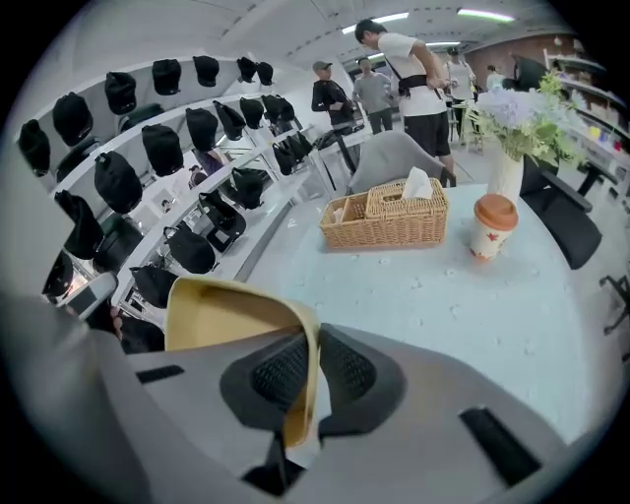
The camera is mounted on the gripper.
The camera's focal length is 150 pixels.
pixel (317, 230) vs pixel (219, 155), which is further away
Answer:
pixel (219, 155)
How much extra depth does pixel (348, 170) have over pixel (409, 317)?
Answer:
187.4 cm
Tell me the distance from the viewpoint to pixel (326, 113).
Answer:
328.5 cm
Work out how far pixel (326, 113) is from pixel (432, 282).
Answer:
496.5 cm
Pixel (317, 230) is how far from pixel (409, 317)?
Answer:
39.3 cm
